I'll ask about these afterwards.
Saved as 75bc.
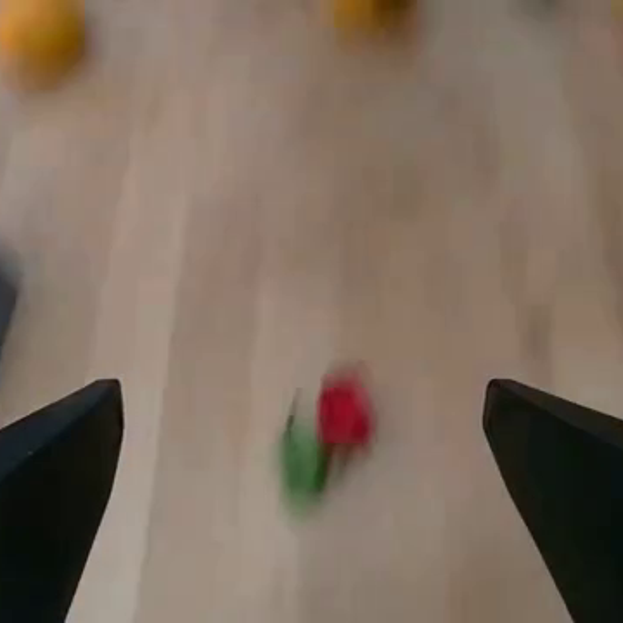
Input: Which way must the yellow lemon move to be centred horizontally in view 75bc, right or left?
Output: right
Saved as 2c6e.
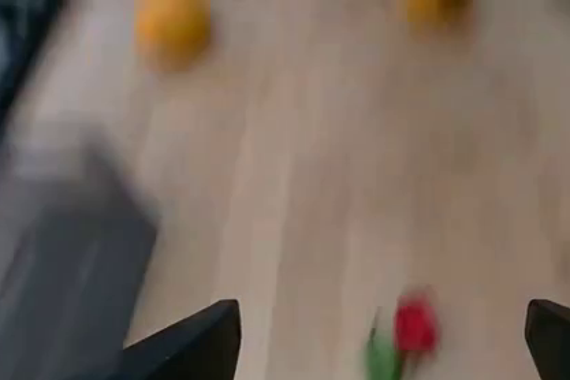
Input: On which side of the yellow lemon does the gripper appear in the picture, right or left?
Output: right
